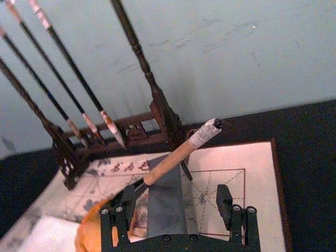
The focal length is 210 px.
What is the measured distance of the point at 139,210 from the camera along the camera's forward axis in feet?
1.026

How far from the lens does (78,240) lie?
0.291 m

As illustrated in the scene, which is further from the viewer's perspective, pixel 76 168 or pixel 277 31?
pixel 76 168

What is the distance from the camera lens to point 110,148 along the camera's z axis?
400 millimetres

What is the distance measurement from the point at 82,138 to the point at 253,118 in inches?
12.78

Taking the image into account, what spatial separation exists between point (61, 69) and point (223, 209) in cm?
47.9

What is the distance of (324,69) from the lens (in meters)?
0.325

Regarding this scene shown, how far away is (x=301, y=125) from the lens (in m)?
0.326

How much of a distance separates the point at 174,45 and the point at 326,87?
0.265 meters

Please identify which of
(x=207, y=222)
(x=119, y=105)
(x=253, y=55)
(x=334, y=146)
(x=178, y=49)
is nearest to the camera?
(x=207, y=222)

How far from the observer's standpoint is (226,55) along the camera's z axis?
0.355m

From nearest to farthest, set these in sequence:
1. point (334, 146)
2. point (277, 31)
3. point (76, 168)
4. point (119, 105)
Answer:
1. point (334, 146)
2. point (277, 31)
3. point (76, 168)
4. point (119, 105)

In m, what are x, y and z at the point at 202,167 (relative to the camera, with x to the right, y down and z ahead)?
(0.058, 0.067, 0.333)

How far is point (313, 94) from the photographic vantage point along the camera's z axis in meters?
0.351

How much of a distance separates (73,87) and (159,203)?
0.395 metres

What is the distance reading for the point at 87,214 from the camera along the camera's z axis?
0.327m

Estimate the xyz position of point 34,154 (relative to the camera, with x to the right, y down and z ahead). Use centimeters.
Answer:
(-45.4, 9.6, 70.5)

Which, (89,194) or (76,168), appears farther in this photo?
(76,168)

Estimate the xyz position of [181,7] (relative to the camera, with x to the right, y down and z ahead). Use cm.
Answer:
(2.3, -19.0, 32.9)

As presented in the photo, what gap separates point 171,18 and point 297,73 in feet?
0.754

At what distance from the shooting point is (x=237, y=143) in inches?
13.76

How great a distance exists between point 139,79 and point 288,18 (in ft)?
0.917

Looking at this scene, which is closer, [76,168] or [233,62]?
[233,62]
